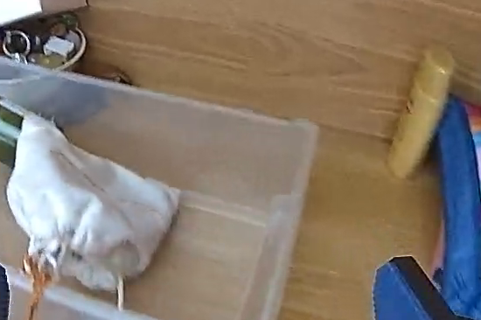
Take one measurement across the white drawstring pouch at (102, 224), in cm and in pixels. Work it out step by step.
Actual size ≈ 9.0 cm
Opposite edges: (11, 176), (154, 252)
Apparent size = sqrt((154 - 11)^2 + (252 - 176)^2) = 162 px
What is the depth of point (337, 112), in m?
0.437
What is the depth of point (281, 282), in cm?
22.3
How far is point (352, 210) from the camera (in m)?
0.372
